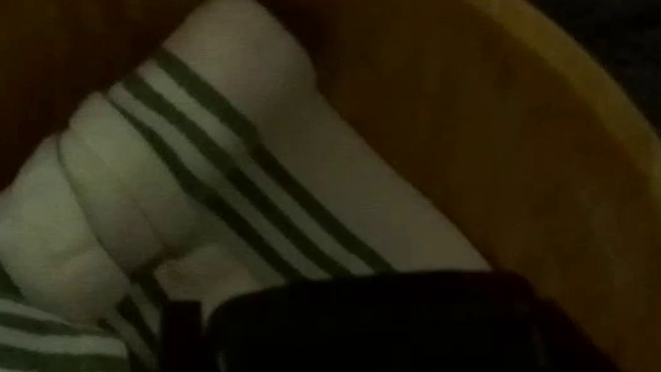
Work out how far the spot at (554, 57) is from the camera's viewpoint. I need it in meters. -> 0.222m.
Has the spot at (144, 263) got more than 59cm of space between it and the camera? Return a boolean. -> False
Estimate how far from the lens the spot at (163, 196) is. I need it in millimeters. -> 301mm.
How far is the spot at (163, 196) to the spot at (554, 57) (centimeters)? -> 13.5cm.
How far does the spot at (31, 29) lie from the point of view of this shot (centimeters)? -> 28.4cm.
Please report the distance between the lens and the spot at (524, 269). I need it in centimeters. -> 30.2cm.
